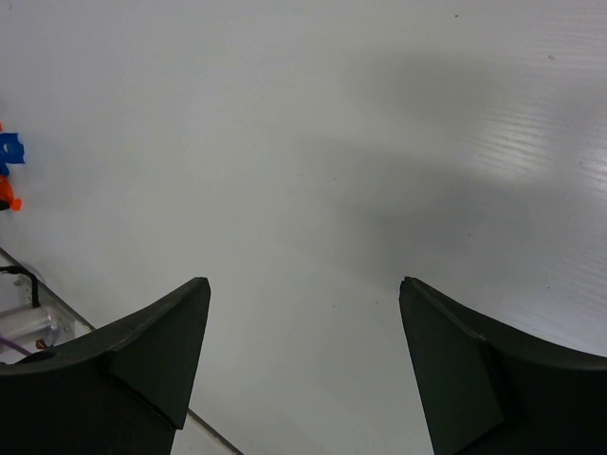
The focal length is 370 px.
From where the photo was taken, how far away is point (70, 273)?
0.58 meters

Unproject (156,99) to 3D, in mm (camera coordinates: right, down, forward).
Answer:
(-162, -141, 391)

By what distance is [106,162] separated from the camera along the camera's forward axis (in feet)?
1.53

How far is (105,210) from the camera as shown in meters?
0.49

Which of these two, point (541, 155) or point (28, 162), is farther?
point (28, 162)

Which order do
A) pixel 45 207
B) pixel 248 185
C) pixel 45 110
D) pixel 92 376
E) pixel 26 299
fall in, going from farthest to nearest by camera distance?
pixel 26 299, pixel 45 207, pixel 45 110, pixel 248 185, pixel 92 376

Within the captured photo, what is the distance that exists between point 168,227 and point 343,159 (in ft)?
0.77

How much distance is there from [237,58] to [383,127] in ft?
0.49

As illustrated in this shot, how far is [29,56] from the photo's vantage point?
521mm

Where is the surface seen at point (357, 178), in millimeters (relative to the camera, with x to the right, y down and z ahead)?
(35, -41, 284)

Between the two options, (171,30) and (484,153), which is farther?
(171,30)

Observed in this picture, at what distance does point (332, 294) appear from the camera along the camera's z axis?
317mm

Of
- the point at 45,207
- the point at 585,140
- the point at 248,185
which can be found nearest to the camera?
the point at 585,140

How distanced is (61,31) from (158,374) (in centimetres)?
54.4

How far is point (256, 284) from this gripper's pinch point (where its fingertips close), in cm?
22.2

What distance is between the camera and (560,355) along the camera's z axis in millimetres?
71

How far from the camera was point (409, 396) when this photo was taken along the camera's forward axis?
0.971ft

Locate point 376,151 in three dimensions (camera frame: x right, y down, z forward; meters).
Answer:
(0.048, -0.059, 0.272)

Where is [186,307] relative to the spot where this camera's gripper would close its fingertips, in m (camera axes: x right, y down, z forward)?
(-0.037, 0.003, -0.029)

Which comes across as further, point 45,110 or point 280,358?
point 45,110

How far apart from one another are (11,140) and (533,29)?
0.70 m

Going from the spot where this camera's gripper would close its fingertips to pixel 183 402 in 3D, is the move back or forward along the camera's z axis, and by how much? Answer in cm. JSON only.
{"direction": "back", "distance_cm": 3.1}

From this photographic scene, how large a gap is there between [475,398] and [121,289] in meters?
0.52

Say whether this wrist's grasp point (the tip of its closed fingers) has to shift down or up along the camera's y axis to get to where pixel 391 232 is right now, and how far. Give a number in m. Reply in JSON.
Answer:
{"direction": "up", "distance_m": 0.021}

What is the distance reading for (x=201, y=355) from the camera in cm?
43.5

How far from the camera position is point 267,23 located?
30.1 cm

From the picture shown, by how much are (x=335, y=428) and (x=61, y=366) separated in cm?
32.8
